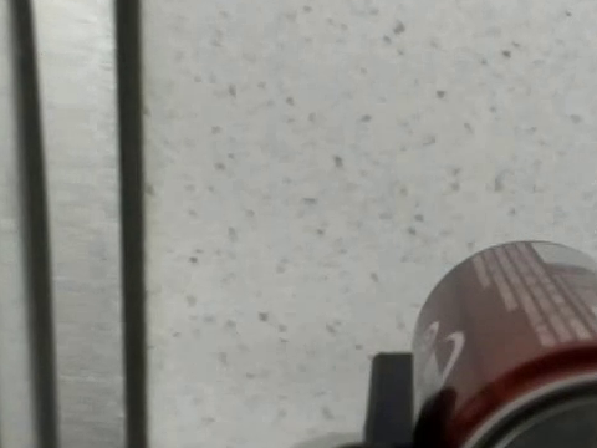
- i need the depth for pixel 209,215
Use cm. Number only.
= 28.0
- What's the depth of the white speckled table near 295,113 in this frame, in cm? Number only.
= 27.2
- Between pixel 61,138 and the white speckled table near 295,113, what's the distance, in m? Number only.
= 0.065
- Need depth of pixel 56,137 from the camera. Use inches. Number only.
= 10.4
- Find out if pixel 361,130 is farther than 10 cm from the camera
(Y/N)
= Y.
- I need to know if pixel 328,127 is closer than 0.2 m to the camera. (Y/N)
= N.
